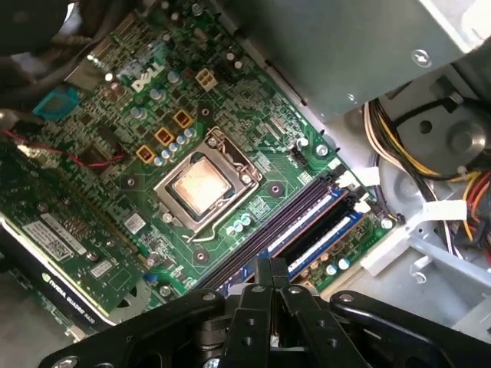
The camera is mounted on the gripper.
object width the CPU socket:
2.7 inches.
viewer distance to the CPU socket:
8.5 inches.
